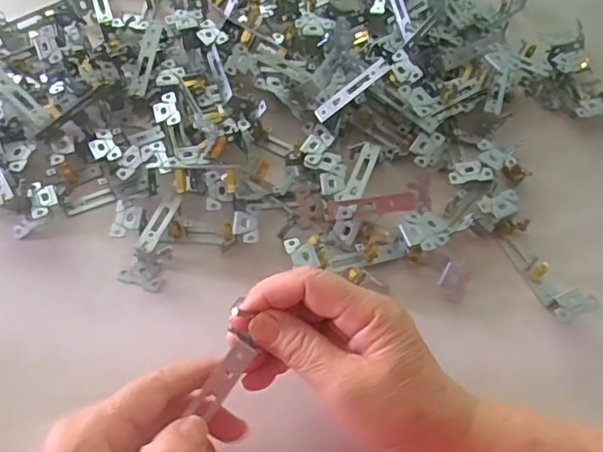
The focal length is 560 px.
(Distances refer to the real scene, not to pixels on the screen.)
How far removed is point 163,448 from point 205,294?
0.481 ft

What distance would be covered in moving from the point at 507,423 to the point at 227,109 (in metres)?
0.314

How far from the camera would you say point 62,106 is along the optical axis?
45.8cm

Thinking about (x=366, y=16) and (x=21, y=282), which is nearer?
(x=21, y=282)

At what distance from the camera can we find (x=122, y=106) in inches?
19.13

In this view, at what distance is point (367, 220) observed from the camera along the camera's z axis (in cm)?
42.4

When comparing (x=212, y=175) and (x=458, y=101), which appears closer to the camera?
(x=212, y=175)

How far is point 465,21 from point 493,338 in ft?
0.965

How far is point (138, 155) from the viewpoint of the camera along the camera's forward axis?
1.434ft

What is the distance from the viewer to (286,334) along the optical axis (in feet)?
0.990

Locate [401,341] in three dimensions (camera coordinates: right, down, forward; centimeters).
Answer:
(5.2, 6.0, 29.2)

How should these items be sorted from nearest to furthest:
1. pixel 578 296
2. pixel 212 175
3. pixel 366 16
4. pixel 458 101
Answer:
1. pixel 578 296
2. pixel 212 175
3. pixel 458 101
4. pixel 366 16

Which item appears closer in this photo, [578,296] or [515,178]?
[578,296]

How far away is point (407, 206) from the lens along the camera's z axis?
1.369 ft

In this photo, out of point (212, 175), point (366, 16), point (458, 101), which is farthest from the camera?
point (366, 16)

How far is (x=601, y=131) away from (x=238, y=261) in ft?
1.090

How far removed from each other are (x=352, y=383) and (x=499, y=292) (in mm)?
169

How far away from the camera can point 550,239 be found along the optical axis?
1.421ft

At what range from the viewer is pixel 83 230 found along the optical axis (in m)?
0.431

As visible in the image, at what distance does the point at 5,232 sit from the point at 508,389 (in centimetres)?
38.0

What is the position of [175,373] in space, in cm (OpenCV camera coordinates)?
(-6.9, 8.0, 30.6)

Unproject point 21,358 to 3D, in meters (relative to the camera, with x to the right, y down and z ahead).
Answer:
(-0.188, 0.089, 0.380)

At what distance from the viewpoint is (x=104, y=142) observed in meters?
0.444
